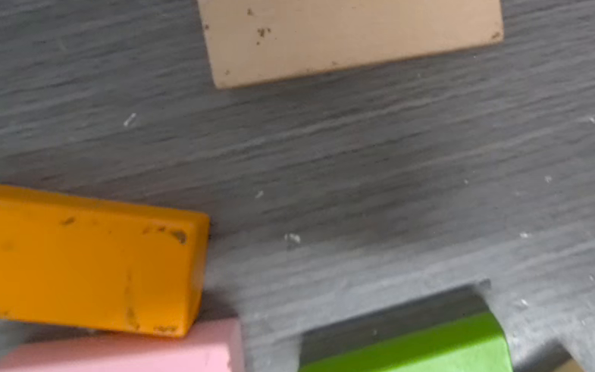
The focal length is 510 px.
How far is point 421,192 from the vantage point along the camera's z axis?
0.473ft

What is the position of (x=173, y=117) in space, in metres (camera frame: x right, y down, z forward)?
(-0.032, -0.018, 0.147)

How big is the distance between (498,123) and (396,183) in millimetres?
34

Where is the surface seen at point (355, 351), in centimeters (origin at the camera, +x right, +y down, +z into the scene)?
(1.8, 4.5, 15.1)

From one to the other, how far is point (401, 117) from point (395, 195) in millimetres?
21

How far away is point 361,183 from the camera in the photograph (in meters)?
0.145

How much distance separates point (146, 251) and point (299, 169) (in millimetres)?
43

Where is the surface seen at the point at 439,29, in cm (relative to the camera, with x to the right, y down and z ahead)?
(3.6, -3.7, 12.3)

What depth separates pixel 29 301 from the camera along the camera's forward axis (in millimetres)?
145

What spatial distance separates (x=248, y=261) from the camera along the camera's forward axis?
152 millimetres

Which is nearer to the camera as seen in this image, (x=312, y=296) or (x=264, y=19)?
(x=264, y=19)

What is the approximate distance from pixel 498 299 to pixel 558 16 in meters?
0.080

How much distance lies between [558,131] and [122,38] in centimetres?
12.4

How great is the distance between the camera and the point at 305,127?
14.4 cm

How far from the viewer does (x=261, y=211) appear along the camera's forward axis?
0.149m

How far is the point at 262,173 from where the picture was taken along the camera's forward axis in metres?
0.148

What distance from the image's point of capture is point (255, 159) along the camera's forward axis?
0.147 meters

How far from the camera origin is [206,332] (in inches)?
5.78

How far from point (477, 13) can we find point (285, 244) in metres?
0.080

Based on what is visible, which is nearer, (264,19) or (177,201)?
(264,19)
